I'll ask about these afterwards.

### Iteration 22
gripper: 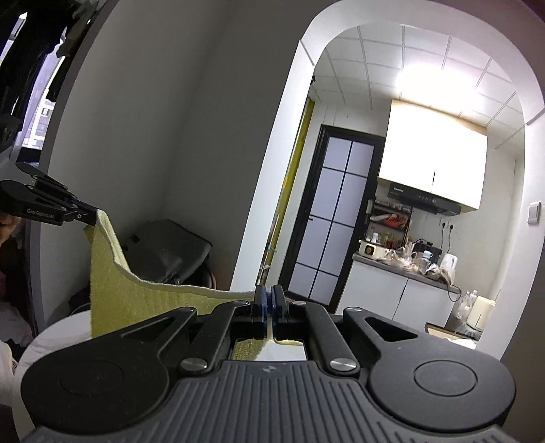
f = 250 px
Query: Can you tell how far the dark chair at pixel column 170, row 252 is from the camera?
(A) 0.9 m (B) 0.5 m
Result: A
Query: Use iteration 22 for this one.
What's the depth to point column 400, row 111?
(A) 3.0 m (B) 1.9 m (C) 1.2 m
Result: B

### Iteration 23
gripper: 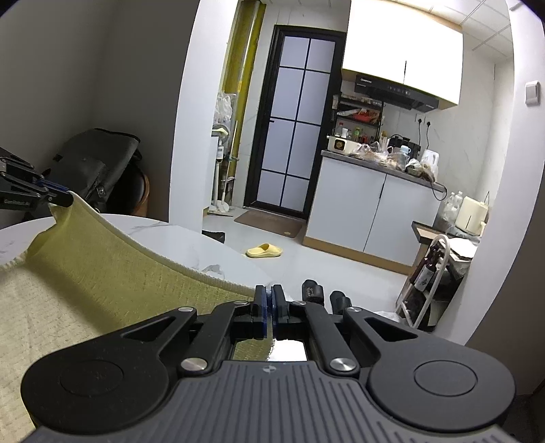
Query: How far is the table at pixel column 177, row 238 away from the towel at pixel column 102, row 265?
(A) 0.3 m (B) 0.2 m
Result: B

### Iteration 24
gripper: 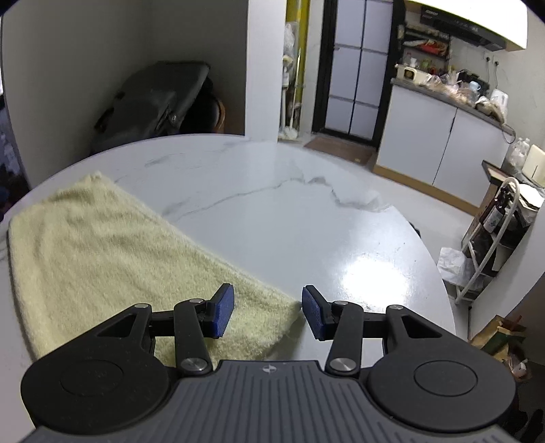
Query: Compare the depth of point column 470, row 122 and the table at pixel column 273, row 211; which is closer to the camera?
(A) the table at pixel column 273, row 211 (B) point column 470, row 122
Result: A
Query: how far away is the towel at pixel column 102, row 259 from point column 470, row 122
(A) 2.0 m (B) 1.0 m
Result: A
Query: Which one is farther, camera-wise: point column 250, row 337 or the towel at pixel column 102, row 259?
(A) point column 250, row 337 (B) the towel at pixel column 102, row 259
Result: B
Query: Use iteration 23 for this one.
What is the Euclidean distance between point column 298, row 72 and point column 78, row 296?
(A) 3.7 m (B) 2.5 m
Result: B
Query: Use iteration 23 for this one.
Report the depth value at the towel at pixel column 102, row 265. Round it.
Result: 0.2 m

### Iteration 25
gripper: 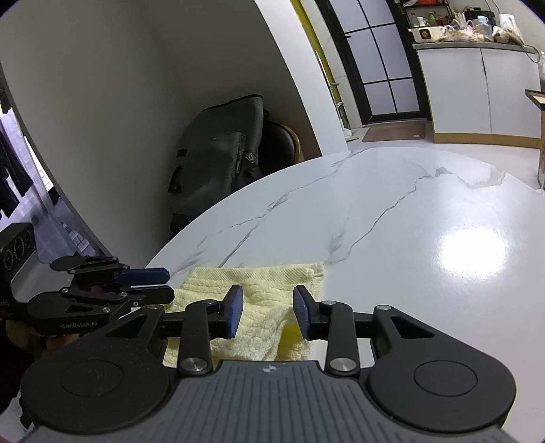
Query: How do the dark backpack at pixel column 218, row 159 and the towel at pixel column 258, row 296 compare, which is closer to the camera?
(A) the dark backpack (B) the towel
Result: B

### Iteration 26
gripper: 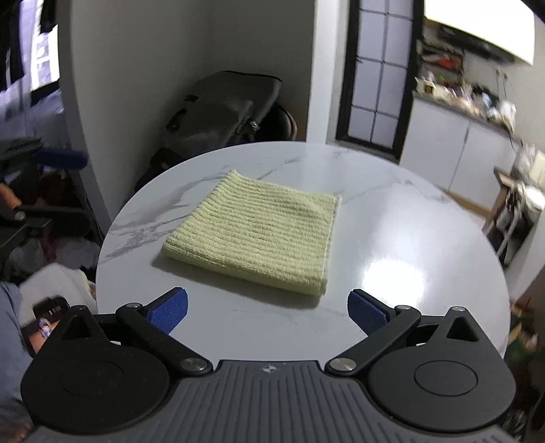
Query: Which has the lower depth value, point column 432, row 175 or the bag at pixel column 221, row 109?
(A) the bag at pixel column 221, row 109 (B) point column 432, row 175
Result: A
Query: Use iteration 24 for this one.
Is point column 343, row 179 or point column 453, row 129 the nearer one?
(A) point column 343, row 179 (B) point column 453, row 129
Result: A
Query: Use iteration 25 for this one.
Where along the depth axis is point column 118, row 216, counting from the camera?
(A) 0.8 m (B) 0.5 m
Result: A
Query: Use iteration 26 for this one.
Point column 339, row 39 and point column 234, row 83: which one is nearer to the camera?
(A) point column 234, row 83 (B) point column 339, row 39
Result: A
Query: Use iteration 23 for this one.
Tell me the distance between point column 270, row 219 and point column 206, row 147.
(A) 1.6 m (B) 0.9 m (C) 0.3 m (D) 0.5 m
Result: A
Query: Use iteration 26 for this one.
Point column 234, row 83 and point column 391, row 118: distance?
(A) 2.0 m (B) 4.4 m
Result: A
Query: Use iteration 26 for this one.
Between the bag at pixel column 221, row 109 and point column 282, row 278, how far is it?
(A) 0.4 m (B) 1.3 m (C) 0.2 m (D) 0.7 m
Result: D
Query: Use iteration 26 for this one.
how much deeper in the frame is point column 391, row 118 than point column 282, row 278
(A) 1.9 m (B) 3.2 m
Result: A
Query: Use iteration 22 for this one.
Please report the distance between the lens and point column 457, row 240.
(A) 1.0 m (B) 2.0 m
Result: B
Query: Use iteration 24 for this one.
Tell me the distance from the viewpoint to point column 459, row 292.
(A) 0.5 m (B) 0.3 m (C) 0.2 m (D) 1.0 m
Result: D
